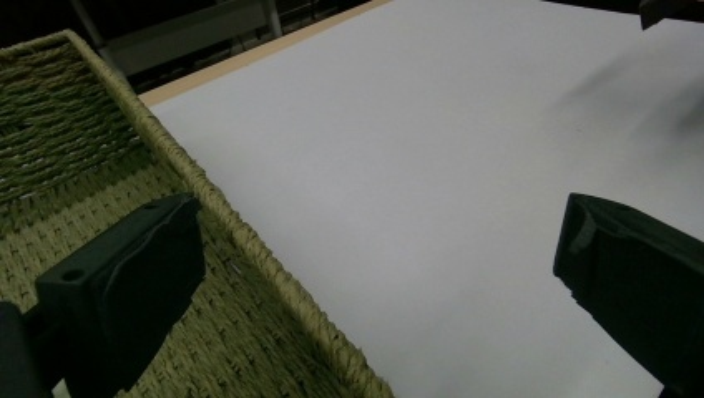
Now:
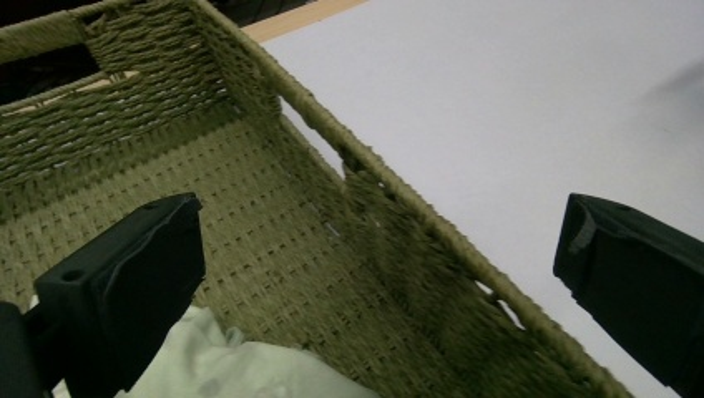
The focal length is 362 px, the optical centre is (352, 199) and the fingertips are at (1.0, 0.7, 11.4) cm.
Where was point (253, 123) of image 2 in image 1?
[165, 167]
